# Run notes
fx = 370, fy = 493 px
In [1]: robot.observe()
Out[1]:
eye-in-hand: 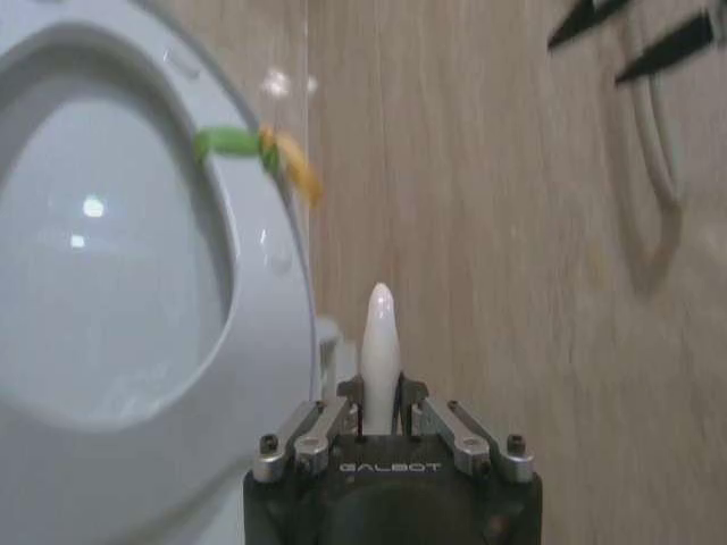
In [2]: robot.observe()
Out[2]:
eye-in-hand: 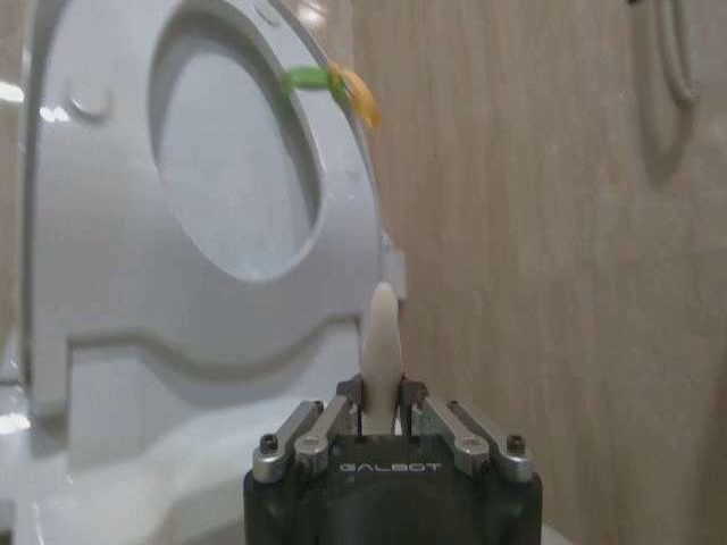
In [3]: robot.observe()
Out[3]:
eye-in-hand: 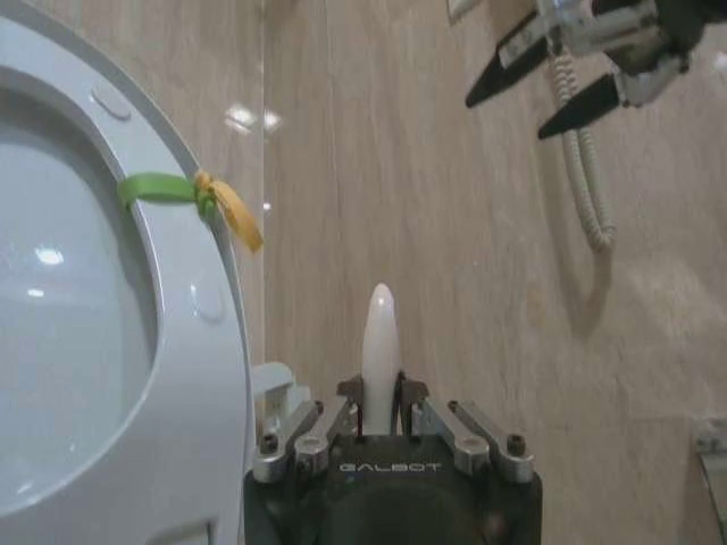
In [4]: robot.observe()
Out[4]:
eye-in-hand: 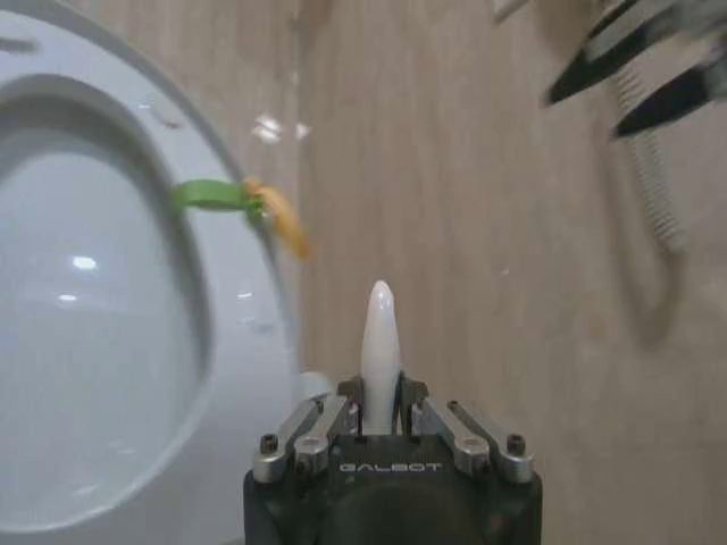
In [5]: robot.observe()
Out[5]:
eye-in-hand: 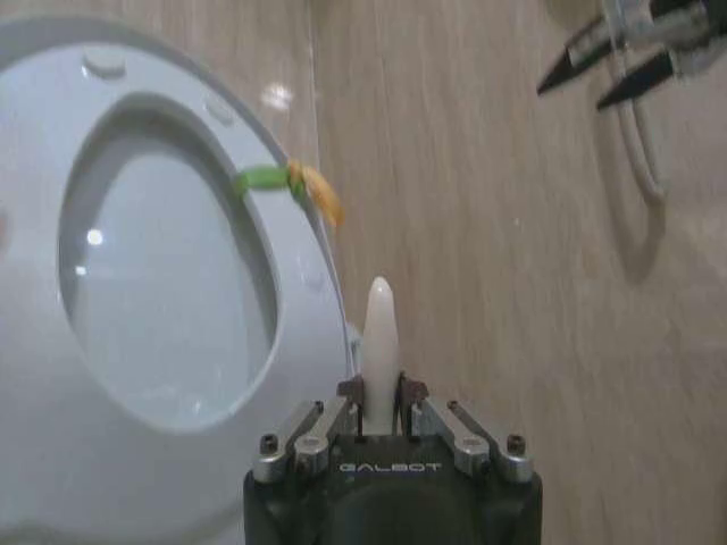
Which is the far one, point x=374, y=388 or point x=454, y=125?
point x=454, y=125
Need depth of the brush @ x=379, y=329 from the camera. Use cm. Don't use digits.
twenty-one centimetres
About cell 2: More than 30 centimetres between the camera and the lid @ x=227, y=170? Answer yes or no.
yes
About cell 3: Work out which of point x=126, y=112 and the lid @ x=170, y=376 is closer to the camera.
the lid @ x=170, y=376
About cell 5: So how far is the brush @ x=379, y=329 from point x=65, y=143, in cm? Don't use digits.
thirty-four centimetres
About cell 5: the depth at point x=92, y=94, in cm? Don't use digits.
thirty-nine centimetres
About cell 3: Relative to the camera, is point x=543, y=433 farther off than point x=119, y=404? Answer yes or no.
yes
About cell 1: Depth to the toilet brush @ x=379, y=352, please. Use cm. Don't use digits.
twenty centimetres
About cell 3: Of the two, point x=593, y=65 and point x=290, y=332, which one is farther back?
point x=290, y=332
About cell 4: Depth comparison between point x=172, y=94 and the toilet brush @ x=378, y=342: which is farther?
point x=172, y=94
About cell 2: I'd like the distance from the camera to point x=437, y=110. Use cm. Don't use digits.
eighty-two centimetres
